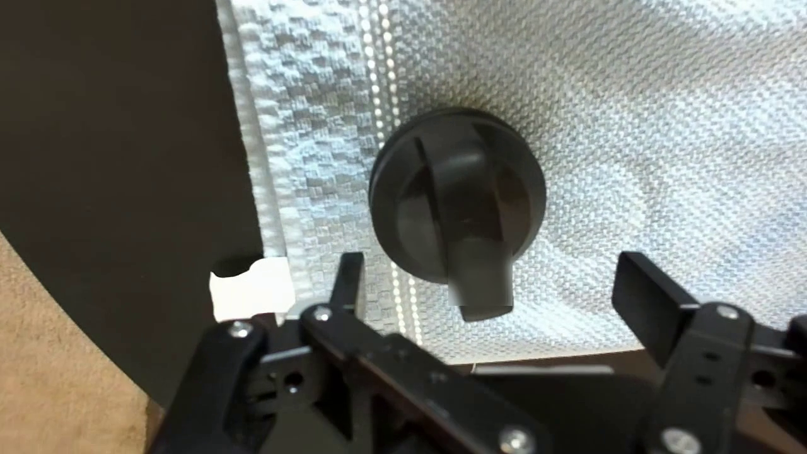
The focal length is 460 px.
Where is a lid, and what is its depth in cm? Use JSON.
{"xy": [458, 196], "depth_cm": 17.0}
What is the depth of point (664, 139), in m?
0.226
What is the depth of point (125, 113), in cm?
21.2
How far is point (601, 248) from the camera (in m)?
0.248
